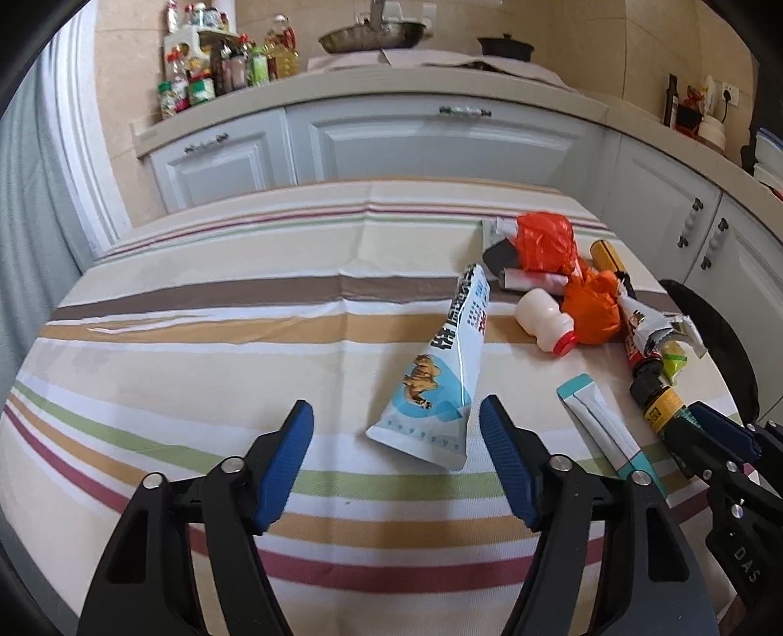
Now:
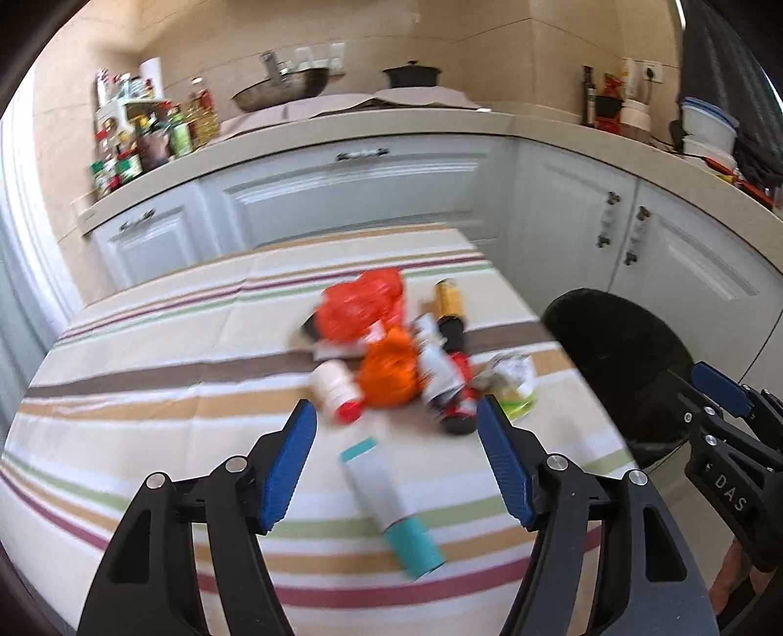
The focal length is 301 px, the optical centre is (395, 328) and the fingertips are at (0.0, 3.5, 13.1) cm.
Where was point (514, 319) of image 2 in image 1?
[654, 289]
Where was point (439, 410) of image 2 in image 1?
[648, 351]
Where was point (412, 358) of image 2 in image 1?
[614, 299]
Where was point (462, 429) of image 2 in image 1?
[649, 377]
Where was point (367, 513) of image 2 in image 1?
[598, 454]
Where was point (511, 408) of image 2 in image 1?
[674, 360]
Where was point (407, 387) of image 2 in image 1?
[617, 326]
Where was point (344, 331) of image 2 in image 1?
[547, 262]
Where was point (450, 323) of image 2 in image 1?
[623, 278]
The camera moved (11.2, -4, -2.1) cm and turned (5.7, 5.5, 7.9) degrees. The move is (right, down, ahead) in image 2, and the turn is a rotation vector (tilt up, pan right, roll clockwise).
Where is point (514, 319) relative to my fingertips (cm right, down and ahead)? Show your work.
Same point in image 1: (654, 289)
Lens distortion: too large to triangulate
Estimated depth ≈ 25.4 cm
Right of the camera ≈ 10.6 cm
Down from the camera ≈ -0.8 cm
Offset = (right, down, depth) − fingertips = (10.6, -0.8, 25.4) − (0.0, 3.5, 13.1) = (10.6, -4.3, 12.3) cm
If I closed now, would that point be between the fingertips? no
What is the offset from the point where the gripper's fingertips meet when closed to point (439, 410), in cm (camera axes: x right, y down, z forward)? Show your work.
Same point in image 1: (648, 351)
Lens distortion: too large to triangulate
Estimated depth ≈ 16.3 cm
Right of the camera ≈ 2.4 cm
Down from the camera ≈ 4.6 cm
Offset = (right, down, depth) − fingertips = (2.4, 4.6, 16.3) − (0.0, 3.5, 13.1) = (2.4, 1.1, 3.2) cm
If I closed now, would that point be between the fingertips? no
